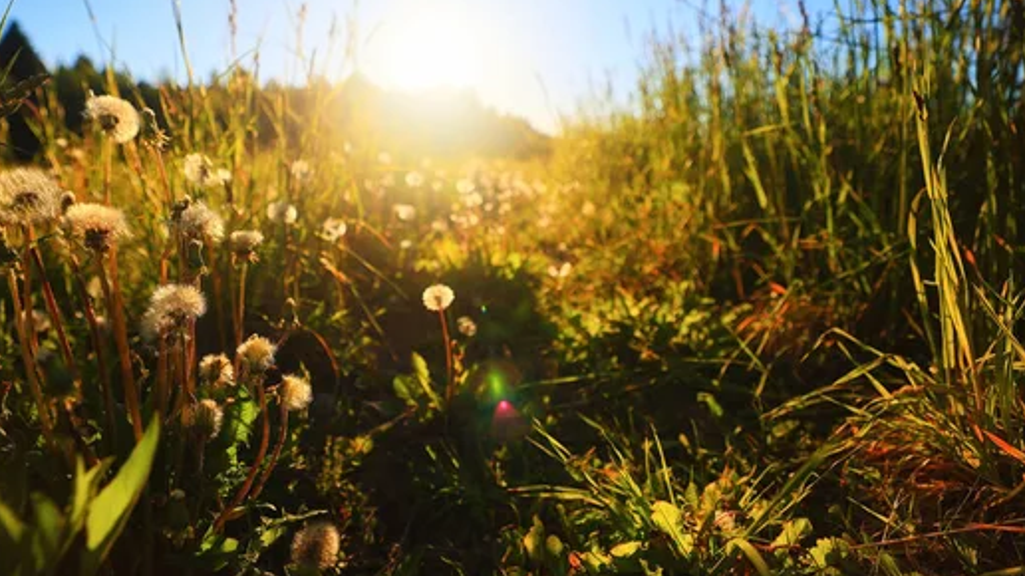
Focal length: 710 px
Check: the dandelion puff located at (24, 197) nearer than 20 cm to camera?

no

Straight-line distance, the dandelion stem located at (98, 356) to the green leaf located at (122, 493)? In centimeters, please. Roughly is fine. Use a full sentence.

distance from the dandelion stem located at (98, 356) to the green leaf located at (122, 493) is roughly 13 cm

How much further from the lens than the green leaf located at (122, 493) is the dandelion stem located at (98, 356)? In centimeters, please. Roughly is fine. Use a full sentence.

Relative to the camera, the dandelion stem located at (98, 356) is deeper than the green leaf located at (122, 493) by 10 cm.

